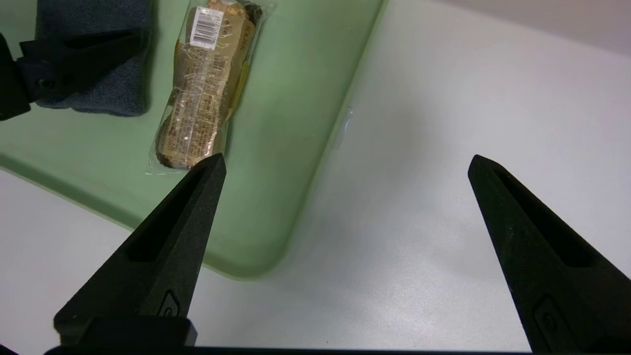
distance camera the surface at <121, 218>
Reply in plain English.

The distance between the lens and the surface at <121, 218> is 24.2cm.

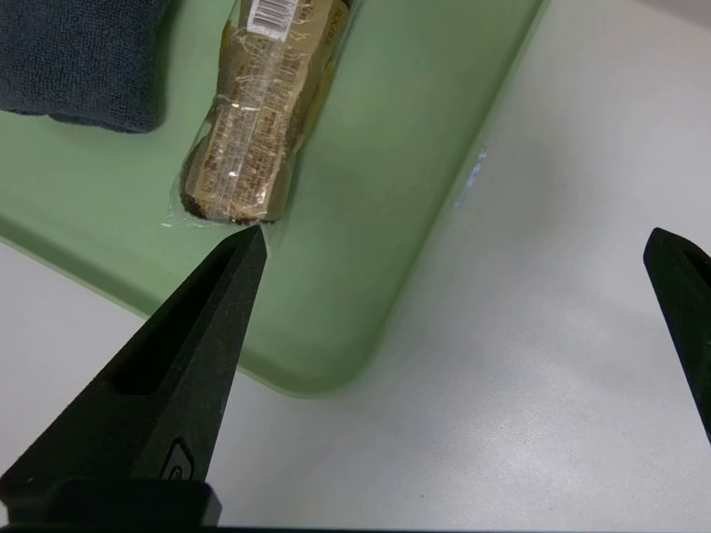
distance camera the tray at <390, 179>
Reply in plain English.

The distance between the lens and the tray at <390, 179> is 23.1cm.

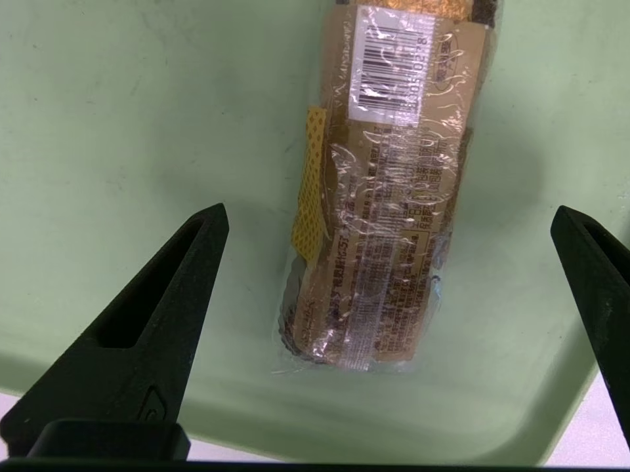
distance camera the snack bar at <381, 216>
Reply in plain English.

The distance between the lens and the snack bar at <381, 216> is 11.1cm.

